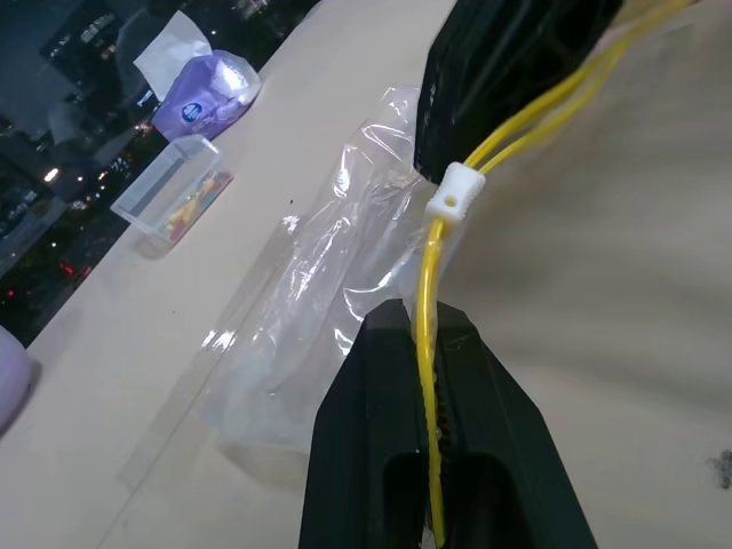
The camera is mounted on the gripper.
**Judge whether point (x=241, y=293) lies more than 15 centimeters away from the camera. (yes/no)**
yes

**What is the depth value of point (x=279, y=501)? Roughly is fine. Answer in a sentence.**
The z-distance from the camera to point (x=279, y=501) is 16 centimeters.

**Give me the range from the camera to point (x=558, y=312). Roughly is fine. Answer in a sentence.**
Point (x=558, y=312) lies at roughly 14 centimeters from the camera.

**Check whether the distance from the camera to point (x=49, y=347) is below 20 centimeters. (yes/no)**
no

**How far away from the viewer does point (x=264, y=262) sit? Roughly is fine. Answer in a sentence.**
Point (x=264, y=262) appears at a camera distance of 28 centimeters.

